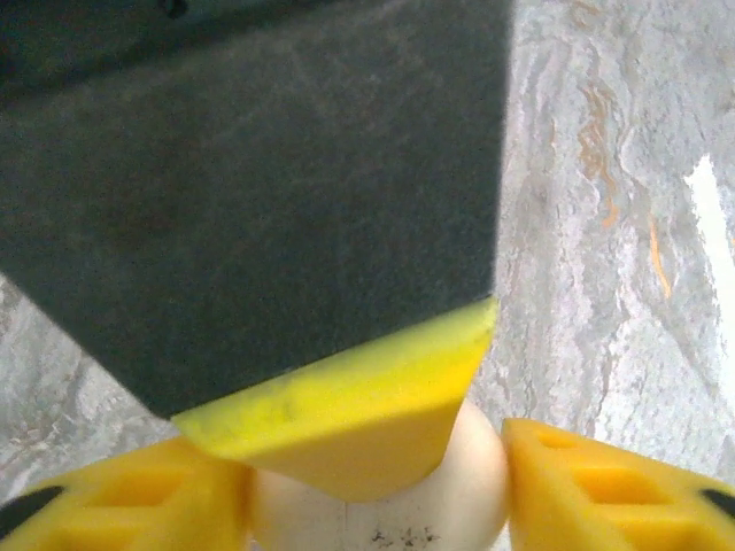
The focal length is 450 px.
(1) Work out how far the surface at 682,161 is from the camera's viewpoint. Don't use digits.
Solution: two hundred nine millimetres
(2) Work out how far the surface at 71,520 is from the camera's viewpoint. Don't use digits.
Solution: fifty-five millimetres
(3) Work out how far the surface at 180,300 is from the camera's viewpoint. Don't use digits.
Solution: forty-two millimetres
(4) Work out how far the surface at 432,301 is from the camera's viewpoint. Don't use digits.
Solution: forty-six millimetres
